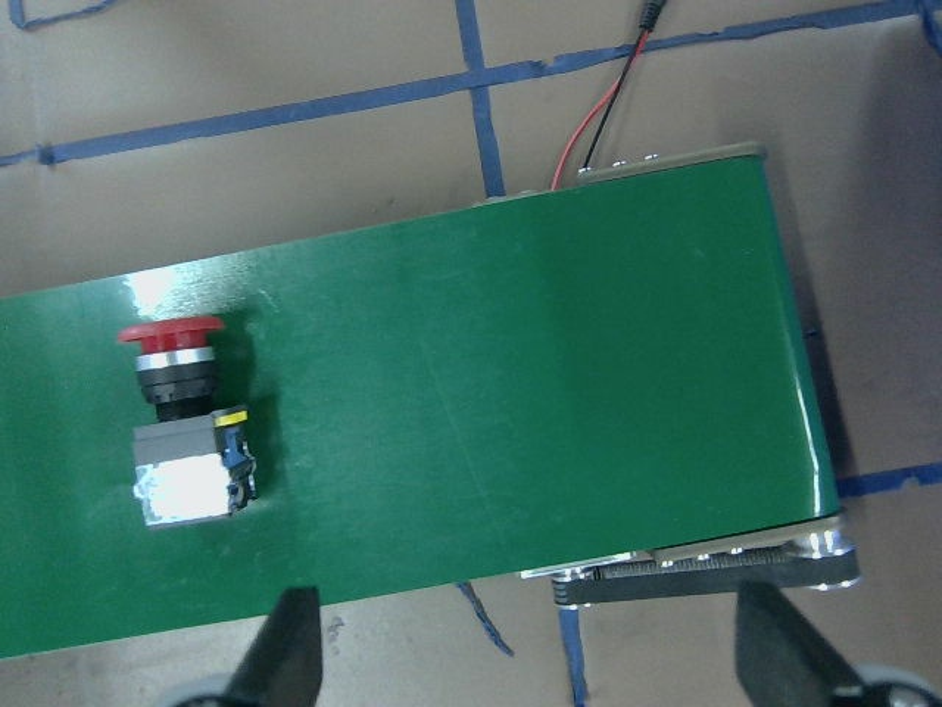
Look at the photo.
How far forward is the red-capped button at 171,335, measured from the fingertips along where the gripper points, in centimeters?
11.9
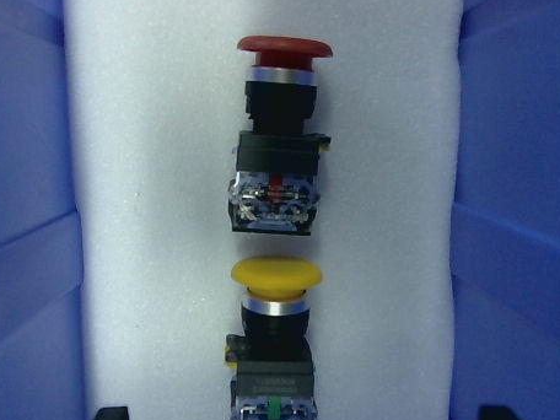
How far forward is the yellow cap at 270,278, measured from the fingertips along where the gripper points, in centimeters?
7.6
